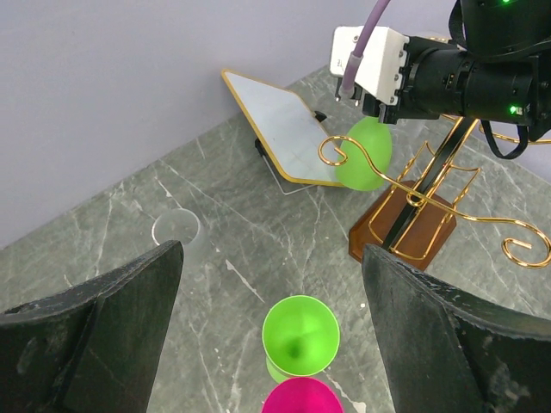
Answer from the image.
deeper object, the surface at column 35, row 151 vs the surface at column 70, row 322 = The surface at column 35, row 151.
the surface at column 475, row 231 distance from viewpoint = 61.6cm.
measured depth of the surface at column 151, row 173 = 67.4cm.
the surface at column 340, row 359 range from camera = 49.6cm.
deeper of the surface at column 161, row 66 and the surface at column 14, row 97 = The surface at column 161, row 66.
